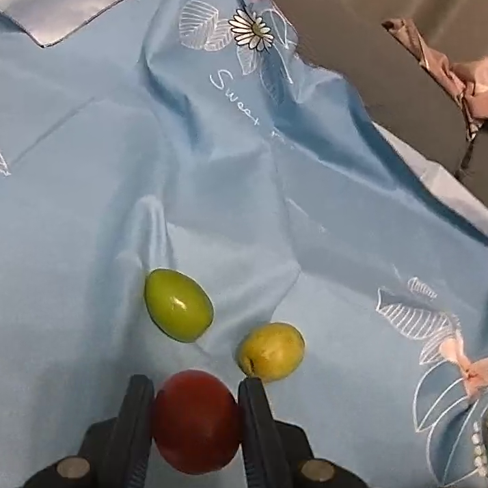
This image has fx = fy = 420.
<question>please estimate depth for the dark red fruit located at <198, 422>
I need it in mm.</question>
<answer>111 mm</answer>
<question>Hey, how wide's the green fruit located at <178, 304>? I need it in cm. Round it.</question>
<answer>5 cm</answer>
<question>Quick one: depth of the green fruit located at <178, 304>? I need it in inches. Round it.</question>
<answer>9 in</answer>
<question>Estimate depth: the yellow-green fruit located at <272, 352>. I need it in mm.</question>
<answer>241 mm</answer>
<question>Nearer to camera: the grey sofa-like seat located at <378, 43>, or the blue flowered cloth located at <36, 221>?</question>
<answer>The blue flowered cloth</answer>
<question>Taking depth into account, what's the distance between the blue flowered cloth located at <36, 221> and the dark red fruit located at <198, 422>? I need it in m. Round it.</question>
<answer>0.20 m</answer>
